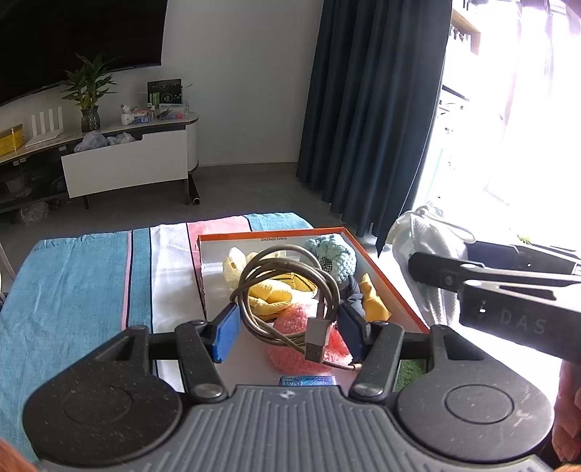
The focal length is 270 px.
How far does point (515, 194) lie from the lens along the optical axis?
5.780 feet

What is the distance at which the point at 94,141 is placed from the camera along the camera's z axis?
0.85 m

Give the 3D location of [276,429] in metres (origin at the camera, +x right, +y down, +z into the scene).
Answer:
(-0.003, 0.037, 0.048)

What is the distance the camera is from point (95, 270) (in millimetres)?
329

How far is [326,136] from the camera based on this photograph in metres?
1.37

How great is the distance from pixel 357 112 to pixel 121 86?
121.6cm

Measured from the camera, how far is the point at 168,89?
113.0cm

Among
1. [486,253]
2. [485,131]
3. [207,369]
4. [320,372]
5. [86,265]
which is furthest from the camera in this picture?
[485,131]

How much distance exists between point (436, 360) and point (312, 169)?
5.234ft

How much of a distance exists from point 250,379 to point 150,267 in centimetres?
22.7

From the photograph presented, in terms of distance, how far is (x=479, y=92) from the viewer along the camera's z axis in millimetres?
1471

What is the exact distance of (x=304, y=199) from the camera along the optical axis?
1.48 m

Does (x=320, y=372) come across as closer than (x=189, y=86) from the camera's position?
Yes

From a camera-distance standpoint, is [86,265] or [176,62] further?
[176,62]

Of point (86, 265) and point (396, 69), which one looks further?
point (396, 69)

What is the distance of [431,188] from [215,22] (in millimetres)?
1467

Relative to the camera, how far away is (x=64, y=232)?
99.2 centimetres

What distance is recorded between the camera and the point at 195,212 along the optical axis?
49.41 inches

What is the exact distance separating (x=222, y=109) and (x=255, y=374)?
4.985 feet

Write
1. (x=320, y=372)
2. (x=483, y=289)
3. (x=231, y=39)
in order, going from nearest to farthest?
(x=483, y=289)
(x=320, y=372)
(x=231, y=39)

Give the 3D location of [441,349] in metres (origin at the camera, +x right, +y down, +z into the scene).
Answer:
(0.049, 0.032, 0.075)

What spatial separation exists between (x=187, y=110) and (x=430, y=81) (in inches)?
42.90

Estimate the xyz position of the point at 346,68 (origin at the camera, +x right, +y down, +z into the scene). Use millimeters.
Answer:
(286, -933, 1157)
